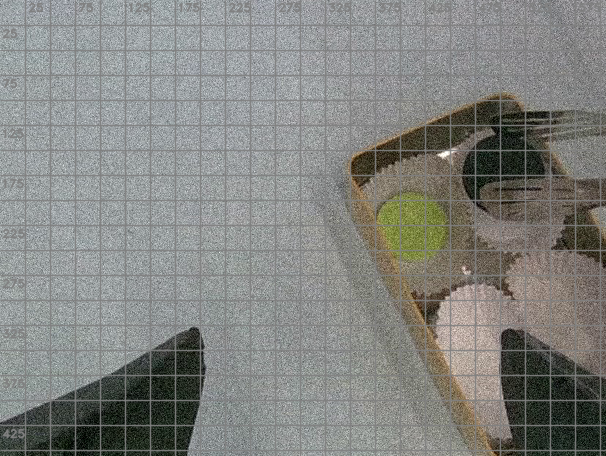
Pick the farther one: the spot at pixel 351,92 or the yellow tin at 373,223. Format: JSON {"answer": "spot at pixel 351,92"}
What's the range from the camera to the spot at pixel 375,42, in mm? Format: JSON {"answer_mm": 427}
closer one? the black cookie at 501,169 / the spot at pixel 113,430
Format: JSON {"answer": "spot at pixel 113,430"}
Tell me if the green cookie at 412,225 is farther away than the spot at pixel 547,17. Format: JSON {"answer": false}
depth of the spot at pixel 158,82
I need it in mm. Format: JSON {"answer_mm": 431}
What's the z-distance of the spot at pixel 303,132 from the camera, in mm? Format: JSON {"answer_mm": 404}
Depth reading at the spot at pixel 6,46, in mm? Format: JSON {"answer_mm": 455}
